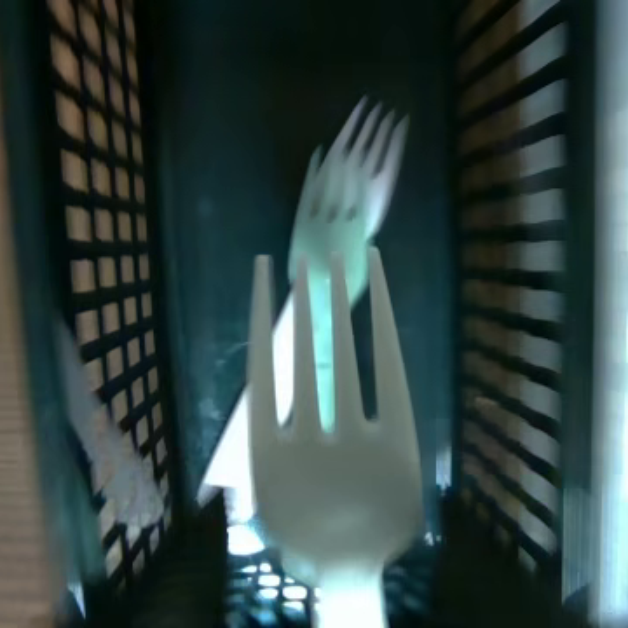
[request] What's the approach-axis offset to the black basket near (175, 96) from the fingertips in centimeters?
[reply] 13.1 cm
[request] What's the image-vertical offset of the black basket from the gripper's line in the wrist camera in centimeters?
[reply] Up 5.5 cm
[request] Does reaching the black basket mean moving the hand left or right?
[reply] Left
